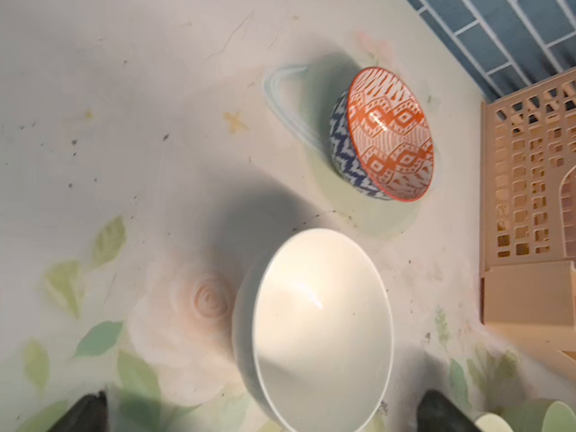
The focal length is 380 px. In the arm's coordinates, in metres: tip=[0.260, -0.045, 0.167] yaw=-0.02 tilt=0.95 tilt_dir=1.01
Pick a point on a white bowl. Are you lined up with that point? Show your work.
White bowl: at (312, 318)
Where the gripper would land if it went straight down: (101, 348)
Gap right in the picture ≈ 0.151 m
Gap up in the picture ≈ 0.014 m
Picture right, in the arm's axes = (cos(yaw), sin(yaw)) = (cos(-0.02), sin(-0.02)) = (1.000, -0.020)
Picture up, in the arm's axes = (-sin(yaw), cos(yaw)) = (0.020, 1.000)
Move = gap right × picture right + gap up × picture up = 0.151 × (1.000, -0.020) + 0.014 × (0.020, 1.000) = (0.151, 0.011) m
Target = tip + move = (0.260, -0.045) + (0.151, 0.011) = (0.411, -0.034) m
Distance to move = √(0.151² + 0.011²) = 0.151 m
Lined up (within 0.02 m)? 0.151 ≥ 0.02, so no
